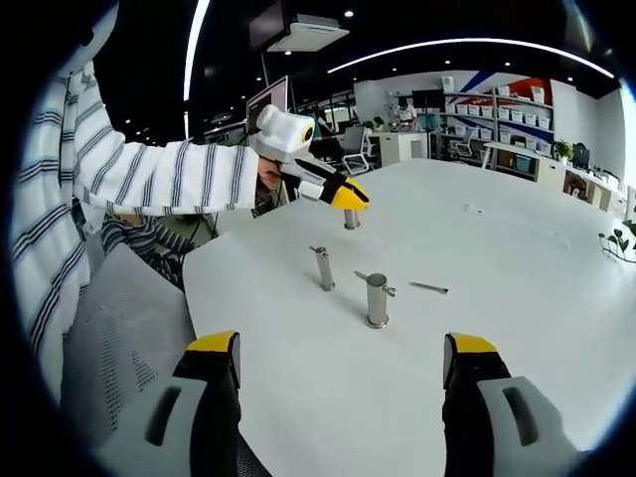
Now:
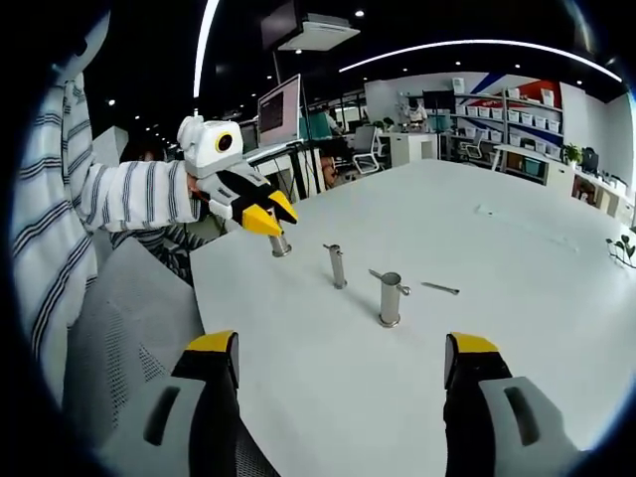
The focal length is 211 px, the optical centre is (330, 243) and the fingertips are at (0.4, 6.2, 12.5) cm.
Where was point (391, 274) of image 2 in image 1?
[376, 275]
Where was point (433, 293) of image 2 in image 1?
[422, 293]
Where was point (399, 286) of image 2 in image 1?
[385, 287]
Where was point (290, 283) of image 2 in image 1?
[279, 285]
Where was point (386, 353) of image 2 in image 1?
[374, 354]
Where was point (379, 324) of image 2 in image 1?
[367, 325]
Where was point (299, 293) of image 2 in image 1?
[288, 295]
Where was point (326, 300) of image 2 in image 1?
[314, 302]
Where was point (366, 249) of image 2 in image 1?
[354, 251]
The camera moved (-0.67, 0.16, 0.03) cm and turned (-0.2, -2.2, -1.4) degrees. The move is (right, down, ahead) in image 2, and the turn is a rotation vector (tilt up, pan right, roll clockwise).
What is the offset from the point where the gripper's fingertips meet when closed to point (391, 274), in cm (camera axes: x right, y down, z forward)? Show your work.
Match in image 1: (376, 275)
Lens distortion: small
Corrected for the turn = (376, 275) rotated by (0.2, 2.2, 1.4) degrees = (384, 276)
Disparity in x = 384 - 391 = -7 px, too small to triangulate
Depth ≈ 19.4 cm
Right of the camera ≈ 5.7 cm
Down from the camera ≈ 3.0 cm
Offset = (right, down, depth) - fingertips = (5.7, 3.0, 19.4) - (0.4, 6.2, 12.5) = (5.3, -3.2, 6.9) cm
Is that point where the fingertips would close? no
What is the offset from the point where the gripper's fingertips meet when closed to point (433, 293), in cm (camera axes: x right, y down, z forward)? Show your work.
Match in image 1: (422, 293)
Lens distortion: too large to triangulate
Depth ≈ 24.4 cm
Right of the camera ≈ 13.2 cm
Down from the camera ≈ 6.4 cm
Offset = (right, down, depth) - fingertips = (13.2, 6.4, 24.4) - (0.4, 6.2, 12.5) = (12.8, 0.2, 11.9) cm
Is that point where the fingertips would close? no
